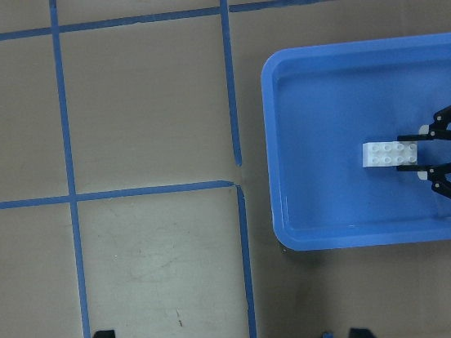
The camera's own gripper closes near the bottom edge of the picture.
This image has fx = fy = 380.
> What forward advance puts the fingertips level with the tray at 350,237? (in mm) No need to be exact. Reply in plain English.
Close to 337 millimeters.
> alignment move for the blocks at 389,153? (in mm) No need to be exact. Reply in plain English.
Slide 229 millimeters right and 77 millimeters up.
> tcp to the blocks at 389,153 along the approach axis, how far
(in mm) No need to be exact. Reply in plain English.
Still 354 millimeters.
